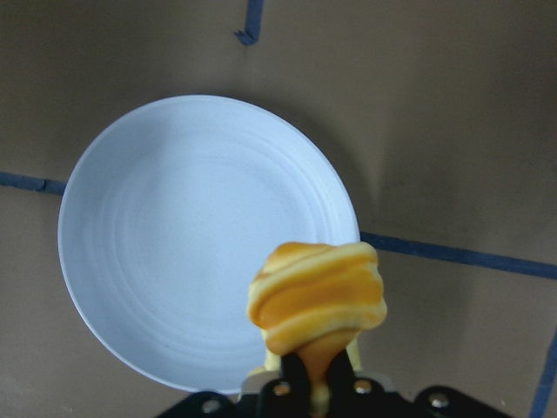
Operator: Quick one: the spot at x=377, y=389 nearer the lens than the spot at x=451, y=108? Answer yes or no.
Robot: yes
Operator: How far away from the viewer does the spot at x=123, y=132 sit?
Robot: 10.3 inches
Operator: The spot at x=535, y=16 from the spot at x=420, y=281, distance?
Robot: 7.2 inches
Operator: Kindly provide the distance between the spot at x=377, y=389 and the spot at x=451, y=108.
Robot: 8.0 inches
